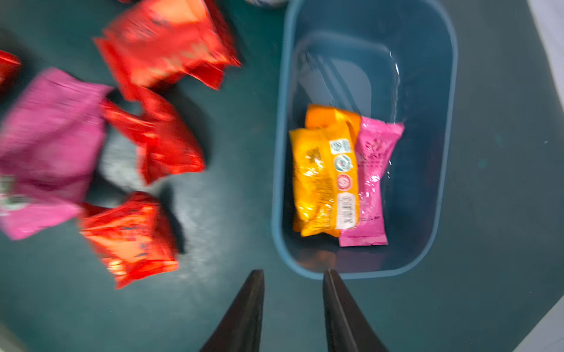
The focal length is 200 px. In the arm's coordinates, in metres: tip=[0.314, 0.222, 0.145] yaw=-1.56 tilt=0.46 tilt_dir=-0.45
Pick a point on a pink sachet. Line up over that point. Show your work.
Pink sachet: pixel (379, 135)
Going straight down, the gripper lands at: (259, 212)
Error right in the picture ≈ 0.121 m
Error up in the picture ≈ 0.083 m
Picture right, in the arm's axes = (cos(yaw), sin(yaw)) = (cos(-1.56), sin(-1.56)) = (0.011, -1.000)
Picture up, in the arm's axes = (-sin(yaw), cos(yaw)) = (1.000, 0.011)
Move = error right × picture right + error up × picture up = 0.121 × (0.011, -1.000) + 0.083 × (1.000, 0.011) = (0.084, -0.120) m
Target = tip + move = (0.314, 0.222) + (0.084, -0.120) = (0.398, 0.102) m
Distance to move = √(0.084² + (-0.120)²) = 0.146 m
Lined up before moving (within 0.02 m)? 0.146 ≥ 0.02, so no
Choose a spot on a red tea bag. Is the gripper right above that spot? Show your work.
Red tea bag: pixel (128, 233)
Going straight down, the gripper lands at: (259, 212)
Error right in the picture ≈ -0.118 m
Error up in the picture ≈ -0.003 m
Picture right, in the arm's axes = (cos(yaw), sin(yaw)) = (cos(-1.56), sin(-1.56)) = (0.011, -1.000)
Picture up, in the arm's axes = (-sin(yaw), cos(yaw)) = (1.000, 0.011)
Move = error right × picture right + error up × picture up = -0.118 × (0.011, -1.000) + (-0.003) × (1.000, 0.011) = (-0.004, 0.118) m
Target = tip + move = (0.314, 0.222) + (-0.004, 0.118) = (0.310, 0.340) m
Distance to move = √((-0.004)² + 0.118²) = 0.118 m
Lined up (within 0.02 m)? 0.118 ≥ 0.02, so no
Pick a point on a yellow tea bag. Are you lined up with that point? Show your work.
Yellow tea bag: pixel (326, 179)
Going straight down, the gripper lands at: (259, 212)
Error right in the picture ≈ 0.055 m
Error up in the picture ≈ 0.041 m
Picture right, in the arm's axes = (cos(yaw), sin(yaw)) = (cos(-1.56), sin(-1.56)) = (0.011, -1.000)
Picture up, in the arm's axes = (-sin(yaw), cos(yaw)) = (1.000, 0.011)
Move = error right × picture right + error up × picture up = 0.055 × (0.011, -1.000) + 0.041 × (1.000, 0.011) = (0.042, -0.055) m
Target = tip + move = (0.314, 0.222) + (0.042, -0.055) = (0.356, 0.167) m
Distance to move = √(0.042² + (-0.055)²) = 0.069 m
Lined up (within 0.02 m)? 0.069 ≥ 0.02, so no
